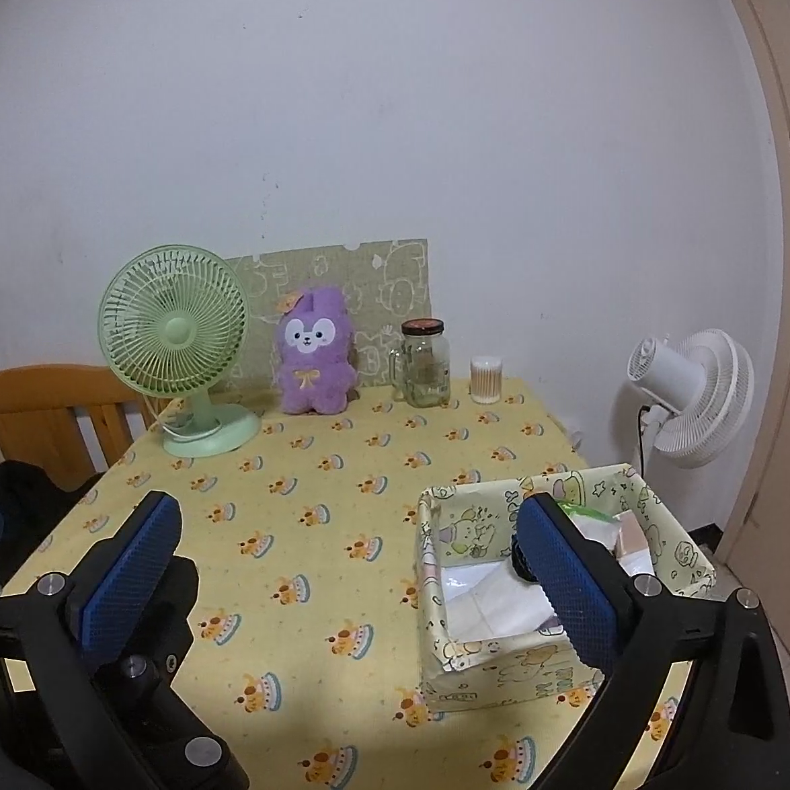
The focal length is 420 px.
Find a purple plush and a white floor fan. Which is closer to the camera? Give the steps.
Purple plush: at (315, 375), depth ≈ 71.4 cm
White floor fan: at (700, 381), depth ≈ 59.1 cm
Compare the depths: 59.1 < 71.4
Closer to the camera: white floor fan
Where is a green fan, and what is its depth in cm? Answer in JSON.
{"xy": [173, 308], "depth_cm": 51.9}
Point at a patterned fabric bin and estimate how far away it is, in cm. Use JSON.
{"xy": [509, 669], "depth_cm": 18.3}
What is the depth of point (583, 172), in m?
0.665
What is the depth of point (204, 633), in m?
0.307
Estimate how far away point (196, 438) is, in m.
0.641
